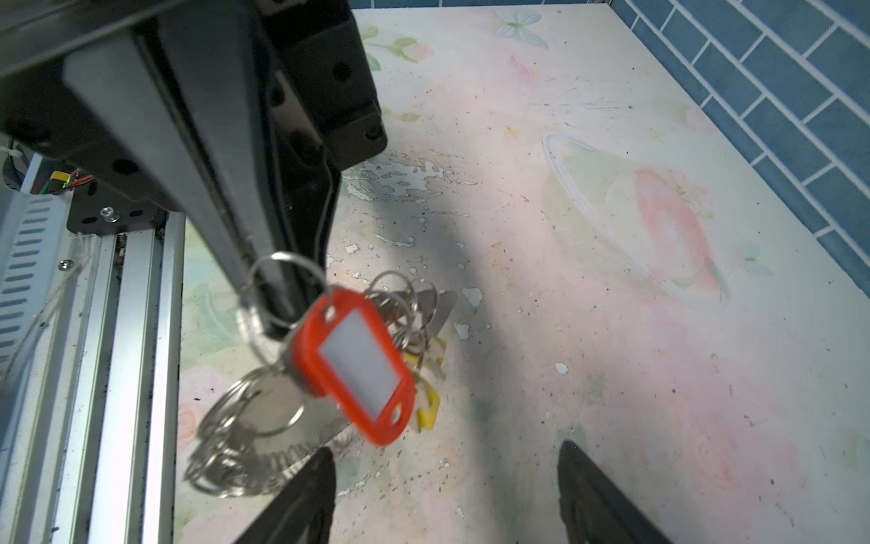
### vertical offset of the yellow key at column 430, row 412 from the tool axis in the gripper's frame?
4.2 in down.

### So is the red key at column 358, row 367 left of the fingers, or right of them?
Left.

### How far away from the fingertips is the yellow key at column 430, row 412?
6.1 in.

